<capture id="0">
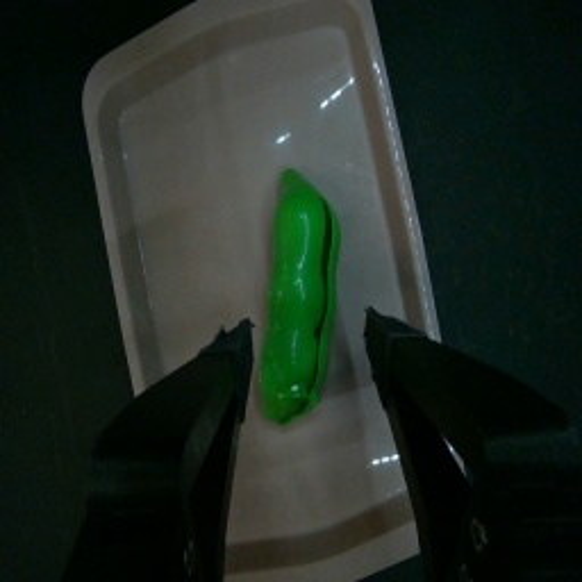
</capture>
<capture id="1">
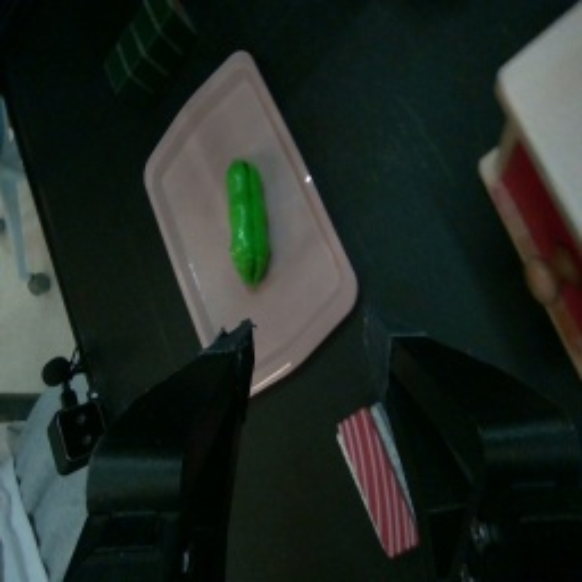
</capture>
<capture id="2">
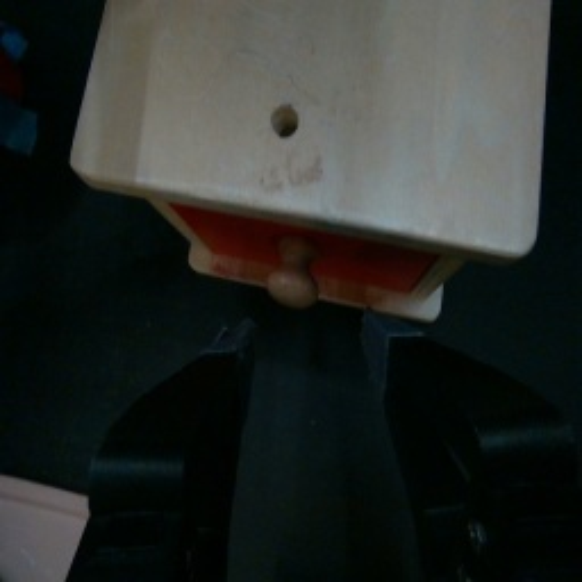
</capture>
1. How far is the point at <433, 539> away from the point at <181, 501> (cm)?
7.1 cm.
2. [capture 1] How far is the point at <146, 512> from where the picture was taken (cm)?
7.0 cm.
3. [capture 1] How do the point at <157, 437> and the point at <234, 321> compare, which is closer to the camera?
The point at <157, 437>.
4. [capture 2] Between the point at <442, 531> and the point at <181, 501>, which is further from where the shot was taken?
The point at <442, 531>.
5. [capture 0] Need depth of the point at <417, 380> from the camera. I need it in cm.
10.0 cm.
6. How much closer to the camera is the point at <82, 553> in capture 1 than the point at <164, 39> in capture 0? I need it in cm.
11.6 cm.
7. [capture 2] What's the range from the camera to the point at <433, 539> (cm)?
9.9 cm.
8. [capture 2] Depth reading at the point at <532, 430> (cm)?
7.2 cm.
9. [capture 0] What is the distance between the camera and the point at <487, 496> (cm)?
7.1 cm.
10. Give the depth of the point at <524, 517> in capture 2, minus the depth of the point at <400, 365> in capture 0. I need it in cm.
-4.4 cm.
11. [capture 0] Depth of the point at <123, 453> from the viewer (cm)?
7.2 cm.
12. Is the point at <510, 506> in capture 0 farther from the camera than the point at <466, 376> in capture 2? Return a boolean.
False
